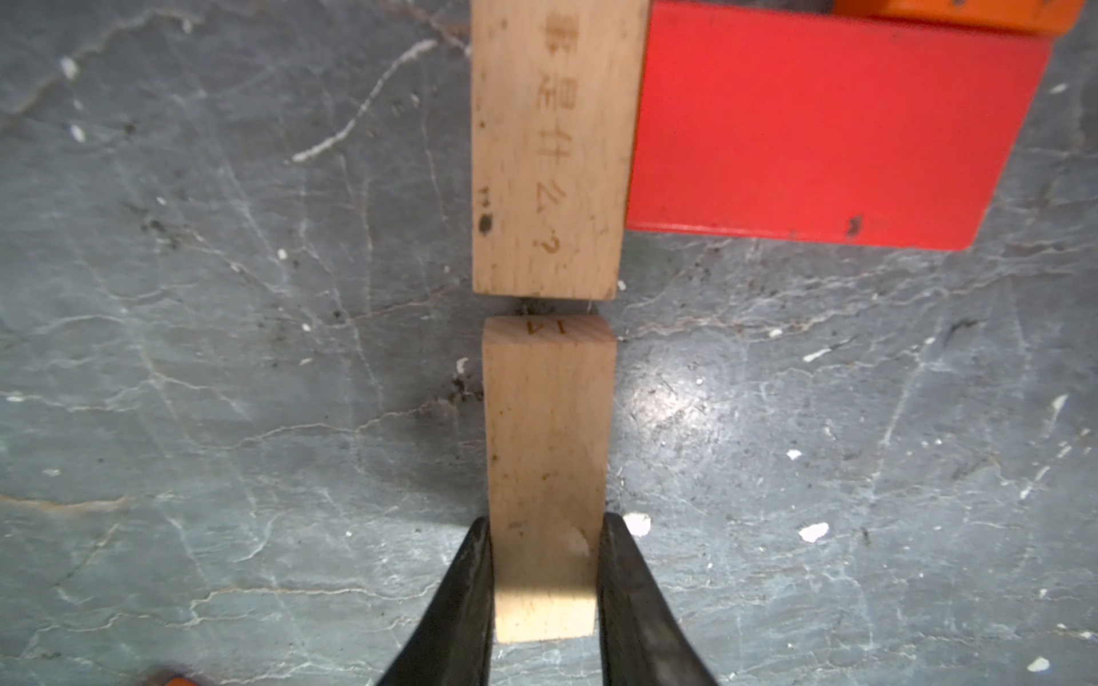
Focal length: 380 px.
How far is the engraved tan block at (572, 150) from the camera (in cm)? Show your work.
Actual size ≈ 2.4 cm
Edge pixels: (472, 150), (632, 150)
Apparent size = 632 − 472 = 160 px
Distance from the camera = focal length × actual size ÷ apparent size = 380 × 2.4 ÷ 160 = 5.7 cm
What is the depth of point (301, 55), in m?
0.07
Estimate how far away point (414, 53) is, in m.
0.07
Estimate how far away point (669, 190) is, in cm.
6.0
